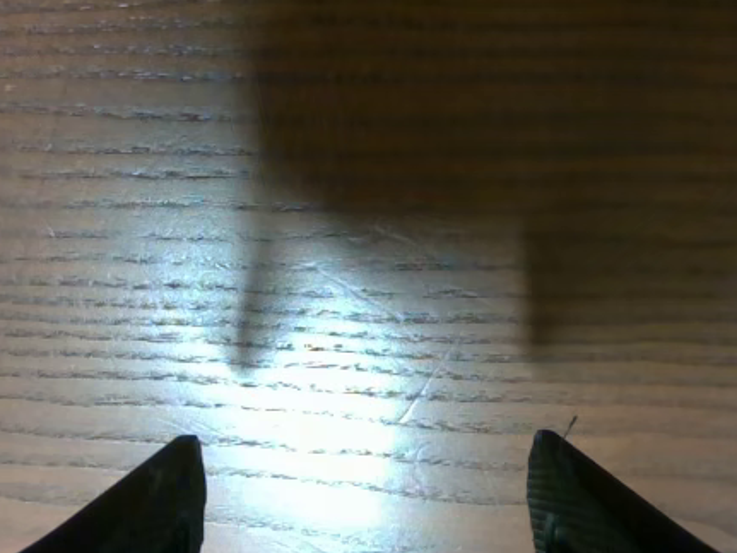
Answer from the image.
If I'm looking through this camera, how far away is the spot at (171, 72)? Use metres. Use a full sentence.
From the viewpoint of this photo, the spot at (171, 72) is 0.089 metres away.

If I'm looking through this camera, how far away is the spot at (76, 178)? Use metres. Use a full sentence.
From the viewpoint of this photo, the spot at (76, 178) is 0.096 metres away.

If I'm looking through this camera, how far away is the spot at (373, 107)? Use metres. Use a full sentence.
From the viewpoint of this photo, the spot at (373, 107) is 0.091 metres away.

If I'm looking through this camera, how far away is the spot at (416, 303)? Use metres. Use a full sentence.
From the viewpoint of this photo, the spot at (416, 303) is 0.105 metres away.

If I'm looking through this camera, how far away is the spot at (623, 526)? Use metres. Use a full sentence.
From the viewpoint of this photo, the spot at (623, 526) is 0.065 metres away.

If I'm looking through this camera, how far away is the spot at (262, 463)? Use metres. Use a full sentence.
From the viewpoint of this photo, the spot at (262, 463) is 0.120 metres away.

